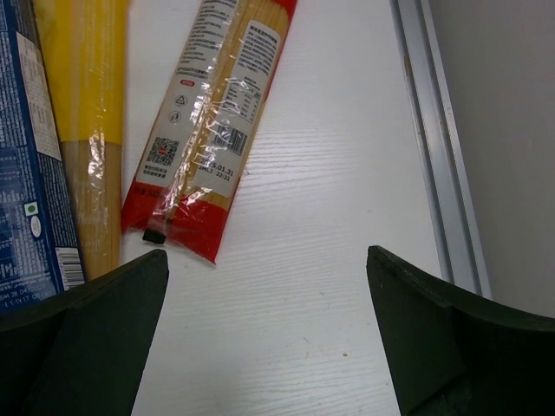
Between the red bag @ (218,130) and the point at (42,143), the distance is 12.7 centimeters.
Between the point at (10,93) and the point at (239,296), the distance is 22.7 centimeters.
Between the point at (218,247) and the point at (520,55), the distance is 32.9 centimeters.
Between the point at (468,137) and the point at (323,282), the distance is 23.9 centimeters.
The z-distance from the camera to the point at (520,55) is 31.5 centimeters.
